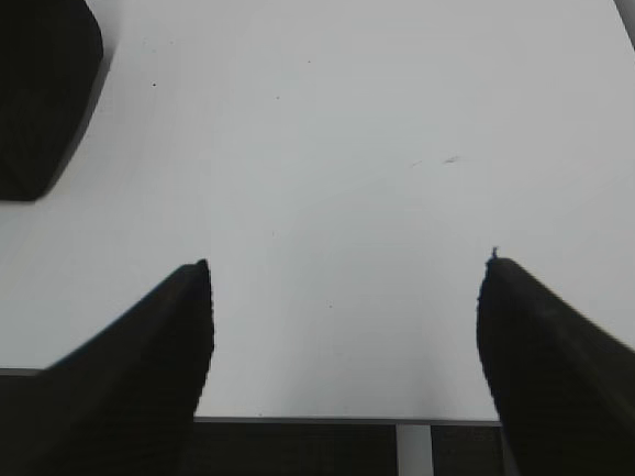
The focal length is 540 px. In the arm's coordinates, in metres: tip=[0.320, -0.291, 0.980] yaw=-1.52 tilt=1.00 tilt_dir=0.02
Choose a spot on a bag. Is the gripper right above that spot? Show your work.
Bag: at (39, 80)
Spot straight below the gripper: (329, 447)
Gap right in the image ≈ -0.190 m
Gap up in the image ≈ 0.214 m
Image right, in the arm's axes = (cos(yaw), sin(yaw)) = (cos(-1.52), sin(-1.52)) = (0.051, -0.999)
Image up, in the arm's axes = (-sin(yaw), cos(yaw)) = (0.999, 0.051)
Move = gap right · image right + gap up · image up = -0.190 · (0.051, -0.999) + 0.214 · (0.999, 0.051) = (0.204, 0.201) m
Goal = tip + move = (0.320, -0.291) + (0.204, 0.201) = (0.524, -0.090) m
Distance to move = √(0.204² + 0.201²) = 0.286 m
Lined up (within 0.02 m)? 0.286 ≥ 0.02, so no
